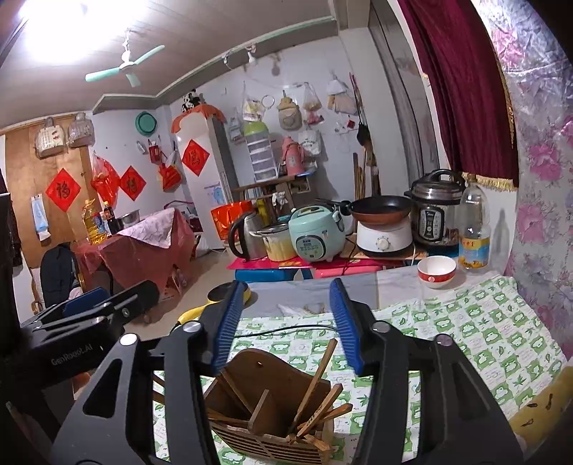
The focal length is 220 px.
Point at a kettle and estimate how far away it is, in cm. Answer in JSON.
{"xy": [253, 249], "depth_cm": 106.2}
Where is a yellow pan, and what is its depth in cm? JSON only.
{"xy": [217, 293], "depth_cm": 72.4}
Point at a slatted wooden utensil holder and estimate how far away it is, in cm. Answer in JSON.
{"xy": [259, 391], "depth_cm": 20.6}
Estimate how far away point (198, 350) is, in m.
0.070
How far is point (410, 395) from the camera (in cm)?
23.3
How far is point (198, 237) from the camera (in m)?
2.678
